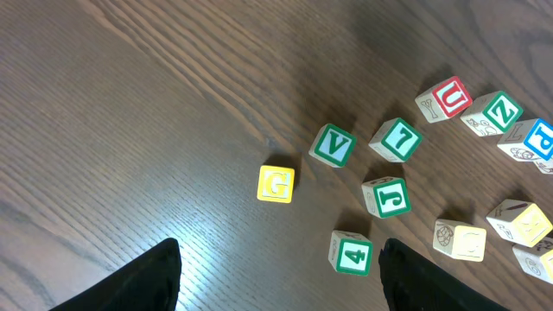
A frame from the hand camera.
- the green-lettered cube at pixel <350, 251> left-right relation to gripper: right
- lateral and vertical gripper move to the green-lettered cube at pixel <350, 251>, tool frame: right: 3 inches / down: 4 inches
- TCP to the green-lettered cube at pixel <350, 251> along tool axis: 5 inches
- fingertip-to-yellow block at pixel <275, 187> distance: 6 inches
